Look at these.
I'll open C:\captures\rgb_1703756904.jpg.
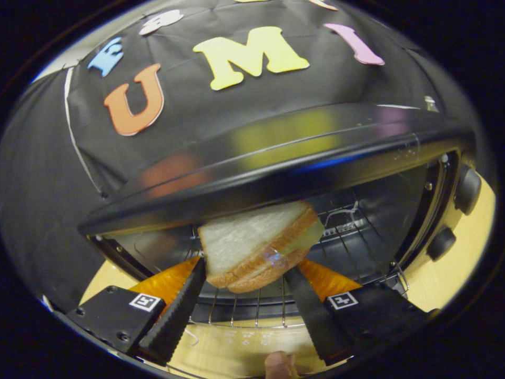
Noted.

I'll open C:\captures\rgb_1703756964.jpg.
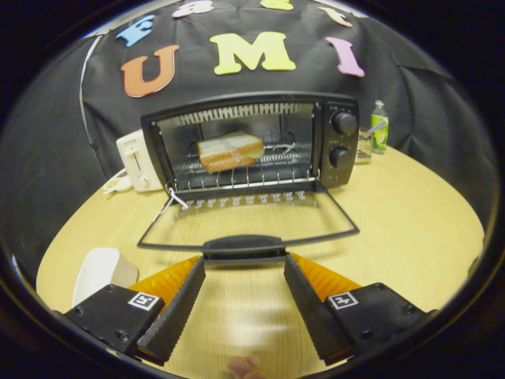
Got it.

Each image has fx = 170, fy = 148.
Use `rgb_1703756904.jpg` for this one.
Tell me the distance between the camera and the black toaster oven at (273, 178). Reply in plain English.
6.1 cm from the camera.
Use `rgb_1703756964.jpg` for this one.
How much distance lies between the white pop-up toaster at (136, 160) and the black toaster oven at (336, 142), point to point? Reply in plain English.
Straight line: 38.5 cm.
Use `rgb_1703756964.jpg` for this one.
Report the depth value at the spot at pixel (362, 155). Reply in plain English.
Roughly 39.5 cm.
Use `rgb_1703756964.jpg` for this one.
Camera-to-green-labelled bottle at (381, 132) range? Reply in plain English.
Its depth is about 39.7 cm.
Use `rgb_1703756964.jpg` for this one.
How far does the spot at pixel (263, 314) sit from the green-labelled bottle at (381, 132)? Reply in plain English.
About 59.0 cm.
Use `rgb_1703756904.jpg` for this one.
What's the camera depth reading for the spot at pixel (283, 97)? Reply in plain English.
Roughly 45.2 cm from the viewpoint.
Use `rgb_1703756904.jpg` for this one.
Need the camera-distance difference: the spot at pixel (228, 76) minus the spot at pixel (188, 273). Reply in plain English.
By about 32.2 cm.
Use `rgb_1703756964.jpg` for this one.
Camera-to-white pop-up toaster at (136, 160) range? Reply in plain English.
30.5 cm, roughly.
